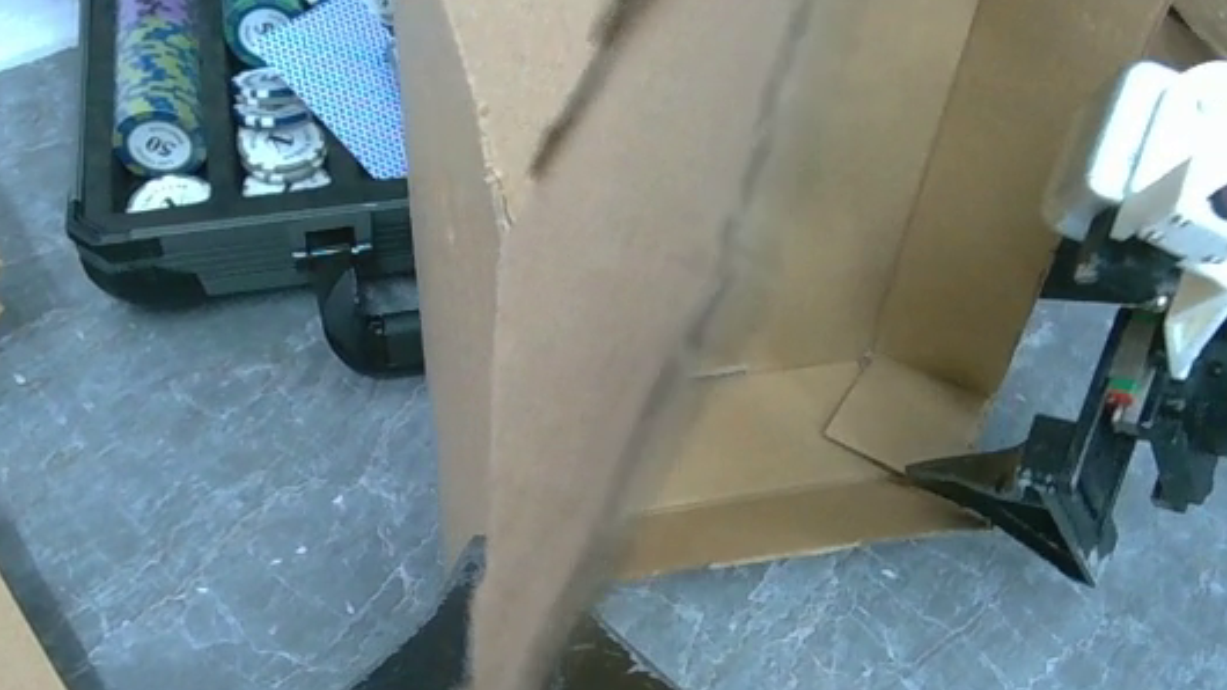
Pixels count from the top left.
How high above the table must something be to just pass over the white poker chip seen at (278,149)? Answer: 4.6 cm
